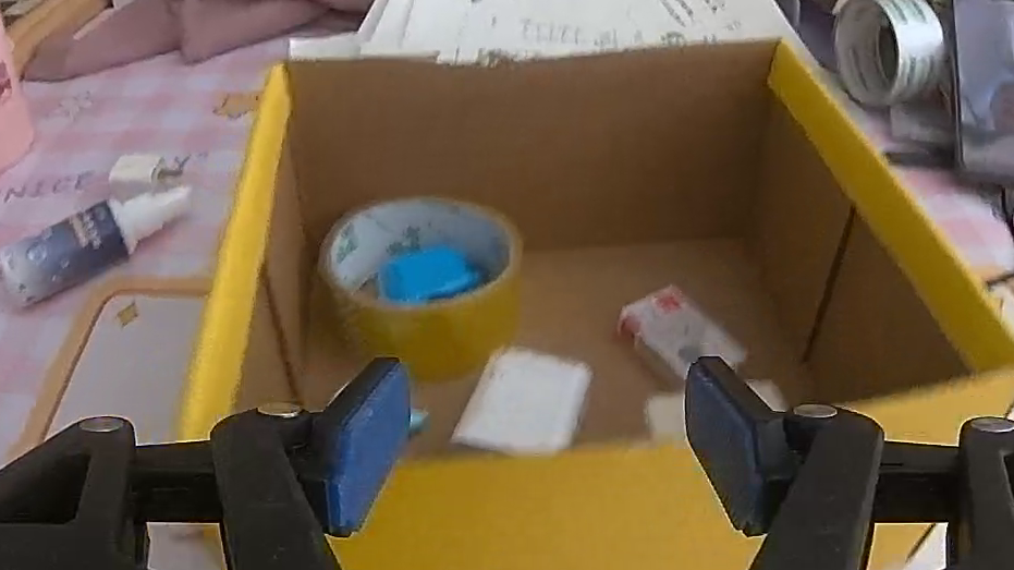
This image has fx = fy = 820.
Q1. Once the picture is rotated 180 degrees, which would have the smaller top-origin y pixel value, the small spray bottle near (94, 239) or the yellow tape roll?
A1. the yellow tape roll

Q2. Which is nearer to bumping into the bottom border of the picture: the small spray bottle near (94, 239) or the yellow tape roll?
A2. the yellow tape roll

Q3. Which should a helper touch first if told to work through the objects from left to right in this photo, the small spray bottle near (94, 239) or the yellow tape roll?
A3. the small spray bottle

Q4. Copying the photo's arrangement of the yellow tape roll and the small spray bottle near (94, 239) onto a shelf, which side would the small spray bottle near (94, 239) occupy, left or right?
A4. left

